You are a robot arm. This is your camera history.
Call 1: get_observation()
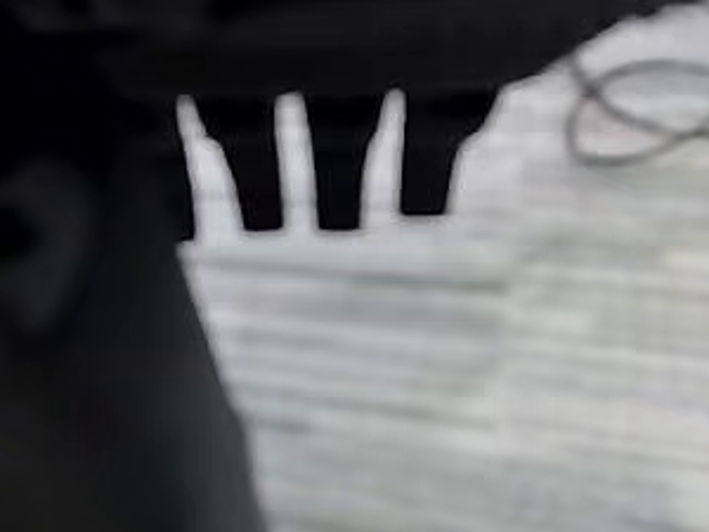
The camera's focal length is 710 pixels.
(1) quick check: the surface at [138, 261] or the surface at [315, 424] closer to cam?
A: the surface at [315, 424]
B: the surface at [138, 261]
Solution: B
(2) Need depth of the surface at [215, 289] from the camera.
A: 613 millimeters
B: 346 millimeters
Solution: A
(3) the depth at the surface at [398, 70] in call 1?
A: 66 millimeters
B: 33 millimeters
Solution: A
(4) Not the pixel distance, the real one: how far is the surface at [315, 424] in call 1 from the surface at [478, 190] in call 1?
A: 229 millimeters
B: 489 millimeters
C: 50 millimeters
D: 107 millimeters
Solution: A
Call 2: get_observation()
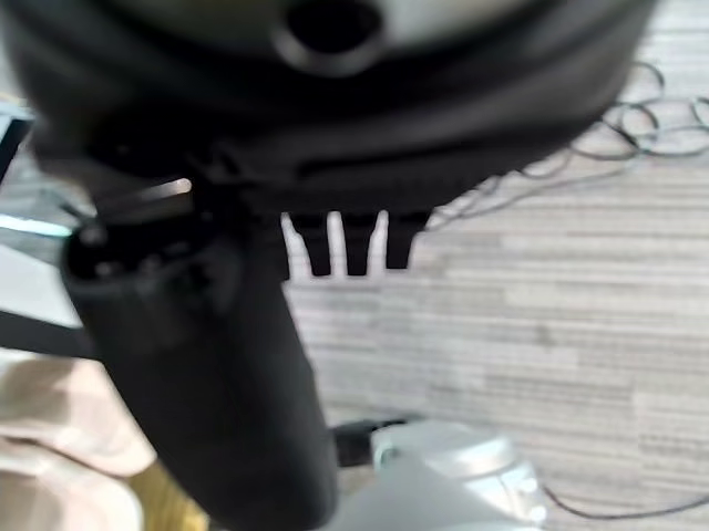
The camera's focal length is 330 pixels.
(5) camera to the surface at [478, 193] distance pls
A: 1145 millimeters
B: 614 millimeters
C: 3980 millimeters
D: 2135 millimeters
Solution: B
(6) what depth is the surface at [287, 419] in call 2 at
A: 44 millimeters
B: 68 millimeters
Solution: B
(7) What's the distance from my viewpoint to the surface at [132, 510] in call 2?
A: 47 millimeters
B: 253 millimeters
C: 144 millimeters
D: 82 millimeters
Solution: B
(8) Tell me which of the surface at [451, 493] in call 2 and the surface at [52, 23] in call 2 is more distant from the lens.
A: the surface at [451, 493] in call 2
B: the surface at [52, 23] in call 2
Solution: A
